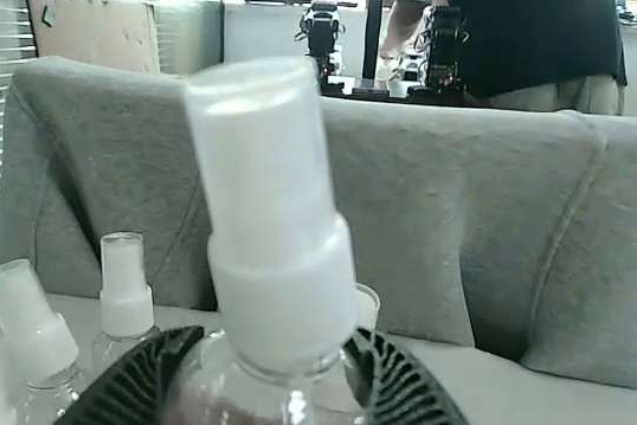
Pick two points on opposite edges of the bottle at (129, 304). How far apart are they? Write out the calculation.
Actual size ~ 2.3 cm
Edges: (99, 302), (152, 306)
Apparent size = sqrt((152 - 99)**2 + (306 - 302)**2) = 53 px
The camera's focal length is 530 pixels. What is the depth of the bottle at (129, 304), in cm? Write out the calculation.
Distance = focal length * actual size / apparent size = 530 * 2.3 / 53 = 23.0 cm
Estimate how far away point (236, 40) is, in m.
2.275
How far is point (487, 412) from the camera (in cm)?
36.1
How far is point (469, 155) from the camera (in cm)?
31.2
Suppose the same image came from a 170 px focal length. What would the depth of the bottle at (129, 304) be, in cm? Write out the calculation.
Distance = focal length * actual size / apparent size = 170 * 2.3 / 53 = 7.4 cm
